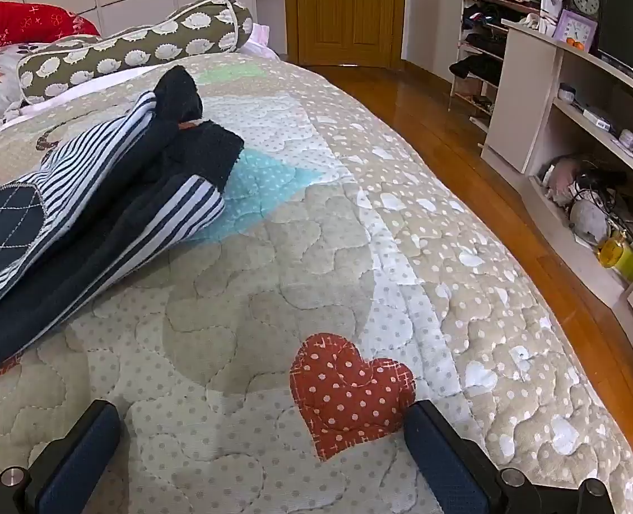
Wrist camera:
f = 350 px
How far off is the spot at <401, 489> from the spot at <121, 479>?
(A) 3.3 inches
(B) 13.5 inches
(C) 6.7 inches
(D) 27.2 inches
A
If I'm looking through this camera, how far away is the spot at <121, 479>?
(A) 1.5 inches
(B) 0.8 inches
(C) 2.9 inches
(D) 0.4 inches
C
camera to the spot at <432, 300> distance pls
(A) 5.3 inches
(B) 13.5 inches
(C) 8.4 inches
A
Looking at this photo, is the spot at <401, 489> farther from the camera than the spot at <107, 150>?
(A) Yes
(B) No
B
